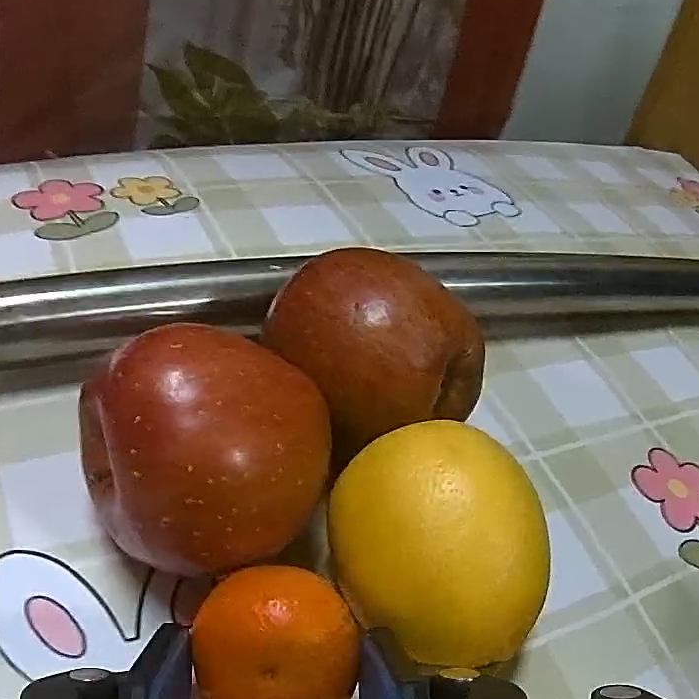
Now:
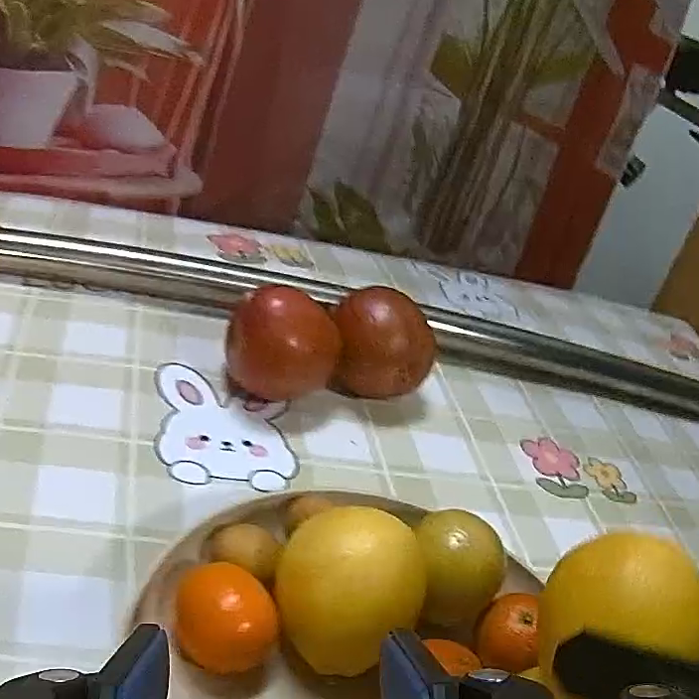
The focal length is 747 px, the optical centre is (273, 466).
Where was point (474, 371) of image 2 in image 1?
[514, 345]
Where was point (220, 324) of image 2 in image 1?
[66, 404]
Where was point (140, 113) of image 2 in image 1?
out of view
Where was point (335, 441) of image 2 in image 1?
hidden
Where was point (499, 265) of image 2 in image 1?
[419, 110]
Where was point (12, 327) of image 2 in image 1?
out of view
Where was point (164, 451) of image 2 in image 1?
out of view
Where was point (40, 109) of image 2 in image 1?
out of view
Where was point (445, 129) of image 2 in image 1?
out of view
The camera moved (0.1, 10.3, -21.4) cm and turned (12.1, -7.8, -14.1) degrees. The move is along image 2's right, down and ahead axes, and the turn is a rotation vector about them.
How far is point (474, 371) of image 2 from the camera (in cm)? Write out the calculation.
In image 1: (514, 345)
Lens distortion: too large to triangulate
Estimated depth ~ 48.1 cm
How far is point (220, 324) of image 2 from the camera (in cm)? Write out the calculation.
In image 1: (66, 404)
Lens distortion: small
Corrected for the turn = (66, 404) rotated by (-12.1, 7.8, 14.1) degrees = (173, 525)
Disparity in y = 525 - 324 = 201 px
Pixels from centre = 525 - 466 = 59 px
Depth = (focal length * move down - pixels from centre * move ahead) / disparity = (747 * 10.3 - 59 * (-21.4)) / 201 = (7694.1 - (-1262.6)) / 201 = 8956.7 / 201 = 44.6 cm
